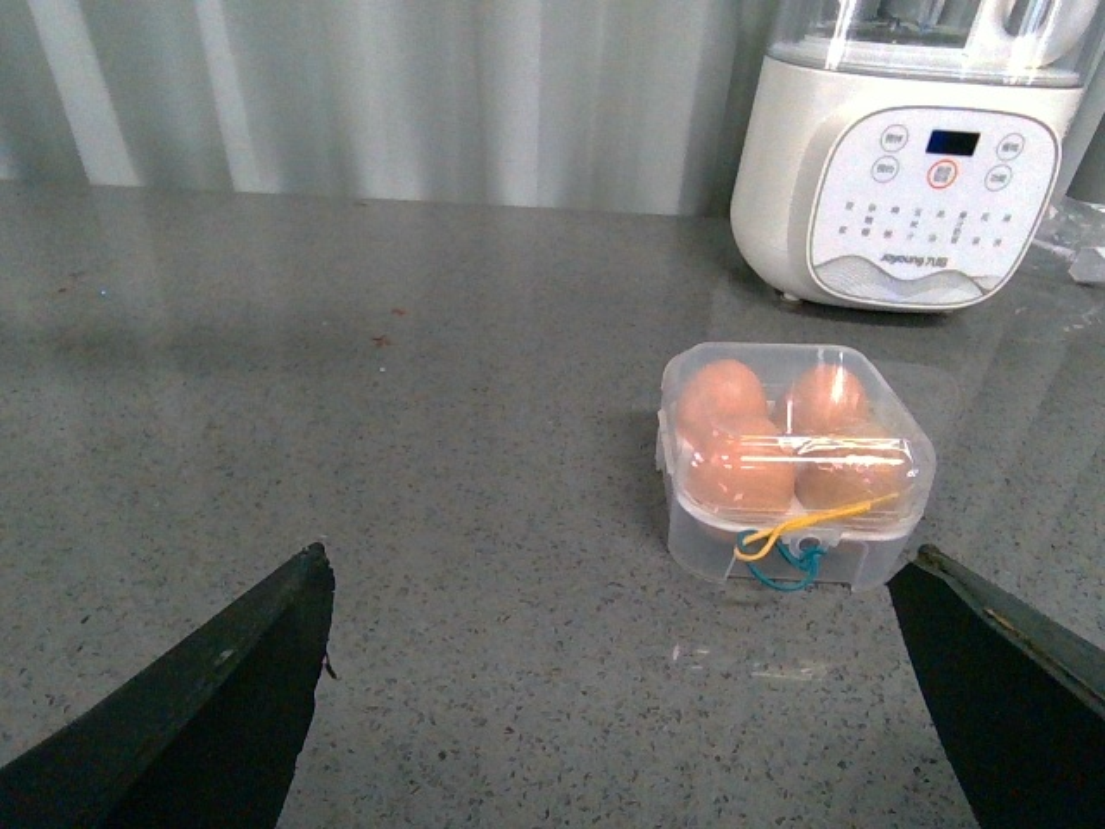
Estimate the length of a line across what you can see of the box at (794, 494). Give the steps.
Real size: about 10.7 cm
Endpoints: (792, 588), (798, 346)
Size in pixels = sqrt((798 - 792)^2 + (588 - 346)^2) = 242 px
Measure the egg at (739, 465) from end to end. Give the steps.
Real size: about 3.8 cm
Endpoints: (688, 470), (791, 462)
Size in pixels = sqrt((791 - 688)^2 + (470 - 462)^2) = 103 px
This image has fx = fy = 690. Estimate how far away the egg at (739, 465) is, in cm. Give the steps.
Distance from the camera = focal length * real size / size in pixels = 690 * 3.8 / 103 = 25.5 cm
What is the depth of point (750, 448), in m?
0.256
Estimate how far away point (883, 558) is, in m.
0.267
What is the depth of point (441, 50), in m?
0.662
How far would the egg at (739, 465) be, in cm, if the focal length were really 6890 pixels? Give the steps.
Distance from the camera = focal length * real size / size in pixels = 6890 * 3.8 / 103 = 254.2 cm
